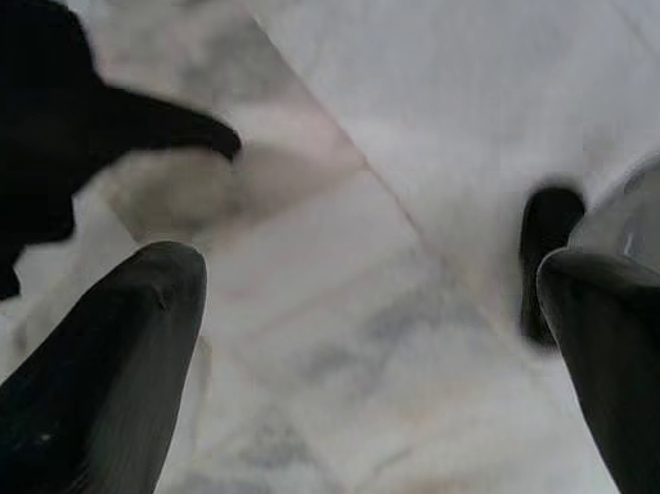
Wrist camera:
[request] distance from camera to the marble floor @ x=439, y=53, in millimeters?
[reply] 604
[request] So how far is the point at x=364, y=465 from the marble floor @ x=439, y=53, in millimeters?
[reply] 513
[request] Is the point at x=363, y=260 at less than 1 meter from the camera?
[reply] yes
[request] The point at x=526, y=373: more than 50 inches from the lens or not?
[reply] no
